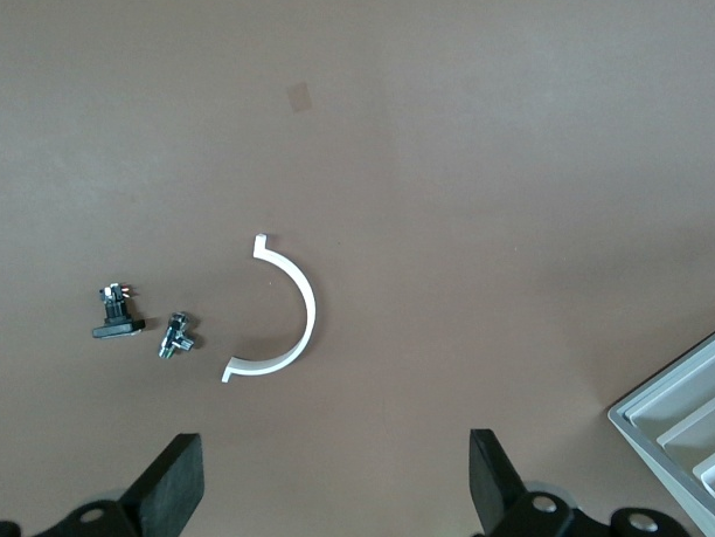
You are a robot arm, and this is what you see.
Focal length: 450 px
How much distance lies between the spot at pixel (160, 108) and the spot at pixel (356, 460), point to point, in m? Leave out the unit. 0.512
Compare the spot at pixel (87, 424) with the spot at pixel (425, 35): which one is closer to the camera? spot at pixel (425, 35)
Report the depth value at the spot at pixel (160, 108). (in m) Leave out the unit. 0.529
Nearer to camera: the spot at pixel (646, 38), or the spot at pixel (356, 460)? spot at pixel (646, 38)
How far is the spot at pixel (261, 399) from me, looking through this camera, in m? Leave out the unit. 0.604
What depth does the camera see the spot at pixel (203, 399) at, in m? Leave out the unit. 0.606
